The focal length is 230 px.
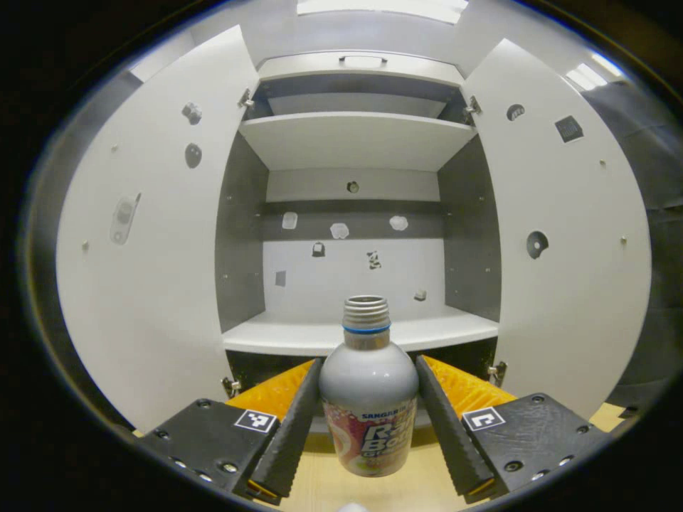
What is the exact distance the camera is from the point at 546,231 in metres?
0.201

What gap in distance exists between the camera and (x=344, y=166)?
1.871 ft

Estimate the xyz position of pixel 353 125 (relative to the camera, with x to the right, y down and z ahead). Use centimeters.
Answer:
(1.4, -29.0, 37.7)

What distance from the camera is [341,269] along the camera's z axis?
0.566 metres

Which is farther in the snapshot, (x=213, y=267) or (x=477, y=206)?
(x=477, y=206)

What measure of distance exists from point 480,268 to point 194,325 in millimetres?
487

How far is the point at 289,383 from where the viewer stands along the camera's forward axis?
110 millimetres

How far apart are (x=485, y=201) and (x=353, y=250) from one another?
0.335m

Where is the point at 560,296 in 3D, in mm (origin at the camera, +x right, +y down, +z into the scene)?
(259, 55, 173)

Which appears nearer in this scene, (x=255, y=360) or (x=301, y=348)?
(x=301, y=348)

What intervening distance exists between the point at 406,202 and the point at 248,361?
56.9 cm

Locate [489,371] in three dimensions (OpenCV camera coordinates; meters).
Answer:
(0.253, 0.236, 0.290)

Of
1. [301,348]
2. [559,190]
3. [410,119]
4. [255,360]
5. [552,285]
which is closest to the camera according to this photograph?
[559,190]

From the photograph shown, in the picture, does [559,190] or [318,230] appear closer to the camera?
[559,190]

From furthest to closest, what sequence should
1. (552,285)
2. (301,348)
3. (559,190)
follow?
1. (301,348)
2. (552,285)
3. (559,190)

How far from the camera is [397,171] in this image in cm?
58.1

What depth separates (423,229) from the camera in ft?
1.876

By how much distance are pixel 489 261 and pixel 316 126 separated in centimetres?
44.2

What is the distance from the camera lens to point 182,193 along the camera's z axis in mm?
214

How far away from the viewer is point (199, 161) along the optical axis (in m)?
0.235

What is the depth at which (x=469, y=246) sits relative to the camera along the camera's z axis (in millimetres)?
424

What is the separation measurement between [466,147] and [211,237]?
530 millimetres

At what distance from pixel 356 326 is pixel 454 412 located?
0.070 m
